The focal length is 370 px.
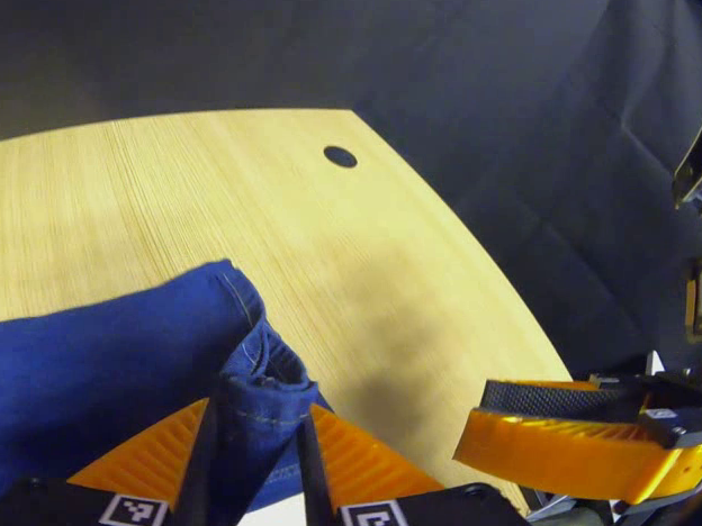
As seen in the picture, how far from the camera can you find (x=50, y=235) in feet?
0.771

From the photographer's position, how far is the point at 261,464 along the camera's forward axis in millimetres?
123

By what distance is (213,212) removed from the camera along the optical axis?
34.5 centimetres

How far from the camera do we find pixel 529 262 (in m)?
0.970

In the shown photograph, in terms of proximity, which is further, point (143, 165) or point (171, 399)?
point (143, 165)

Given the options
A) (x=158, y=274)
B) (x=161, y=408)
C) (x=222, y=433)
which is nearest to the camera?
(x=222, y=433)

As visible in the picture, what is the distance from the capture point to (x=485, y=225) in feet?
2.751

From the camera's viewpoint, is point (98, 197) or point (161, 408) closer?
point (161, 408)

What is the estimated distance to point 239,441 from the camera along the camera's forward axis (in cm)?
12.0

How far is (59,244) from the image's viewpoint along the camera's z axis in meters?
0.237

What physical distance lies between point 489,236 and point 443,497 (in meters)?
0.889

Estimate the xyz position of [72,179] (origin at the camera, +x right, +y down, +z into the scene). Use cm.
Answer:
(-28.0, -10.1, 27.8)

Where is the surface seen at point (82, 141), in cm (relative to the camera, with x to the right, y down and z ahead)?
(-30.3, -16.7, 31.0)

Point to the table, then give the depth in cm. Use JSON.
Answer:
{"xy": [84, 186], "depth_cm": 28.5}

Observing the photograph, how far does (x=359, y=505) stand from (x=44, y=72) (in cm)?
48.3

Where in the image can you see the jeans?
(50, 399)

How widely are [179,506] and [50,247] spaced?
28.5 centimetres

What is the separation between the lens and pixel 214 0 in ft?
0.822

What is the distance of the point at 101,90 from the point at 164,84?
7.8 cm
